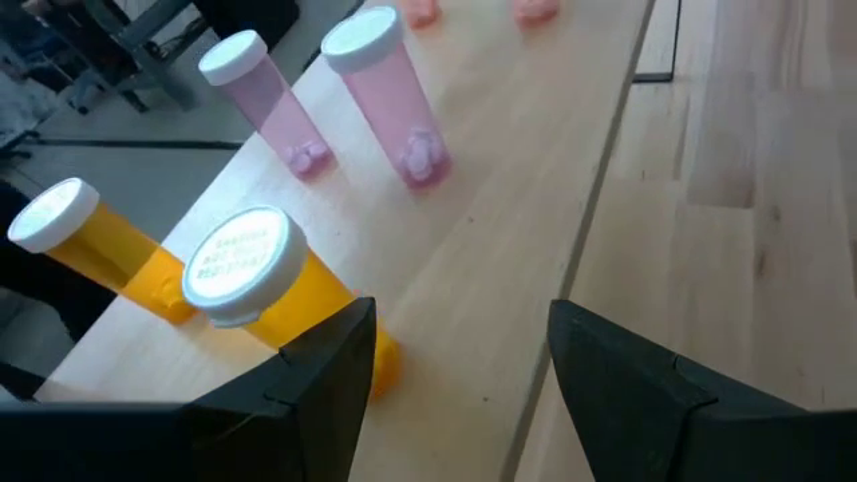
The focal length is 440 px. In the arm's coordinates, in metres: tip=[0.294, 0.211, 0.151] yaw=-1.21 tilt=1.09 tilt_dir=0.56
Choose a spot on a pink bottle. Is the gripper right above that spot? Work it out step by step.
Pink bottle: at (236, 66)
Spot straight below the gripper: (490, 351)
Error right in the picture ≈ -0.075 m
Error up in the picture ≈ 0.104 m
Picture right, in the arm's axes = (cos(yaw), sin(yaw)) = (cos(-1.21), sin(-1.21)) = (0.353, -0.936)
Picture up, in the arm's axes = (-sin(yaw), cos(yaw)) = (0.936, 0.353)
Move = error right × picture right + error up × picture up = -0.075 × (0.353, -0.936) + 0.104 × (0.936, 0.353) = (0.071, 0.107) m
Target = tip + move = (0.294, 0.211) + (0.071, 0.107) = (0.365, 0.318) m
Distance to move = √(0.071² + 0.107²) = 0.128 m
Lined up (within 0.02 m)? 0.128 ≥ 0.02, so no
